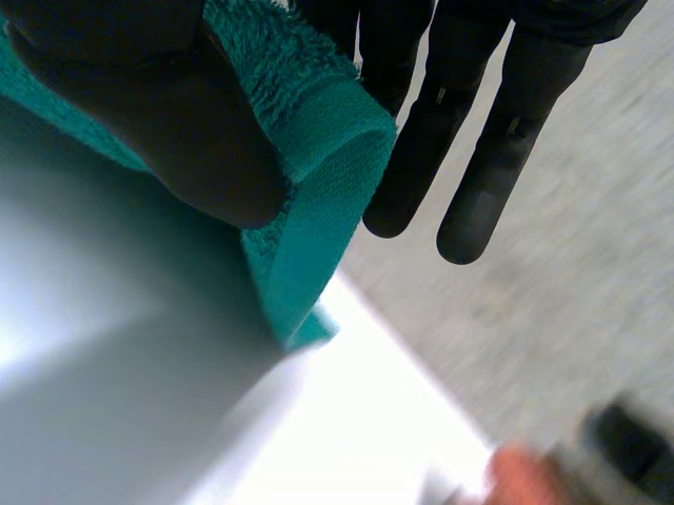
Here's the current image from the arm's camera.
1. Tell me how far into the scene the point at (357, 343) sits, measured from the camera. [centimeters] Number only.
44
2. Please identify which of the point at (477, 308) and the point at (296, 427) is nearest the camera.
point at (296, 427)
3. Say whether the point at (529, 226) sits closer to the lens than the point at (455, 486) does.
no
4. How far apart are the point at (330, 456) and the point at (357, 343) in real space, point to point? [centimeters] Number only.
17
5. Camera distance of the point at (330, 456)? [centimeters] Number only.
28
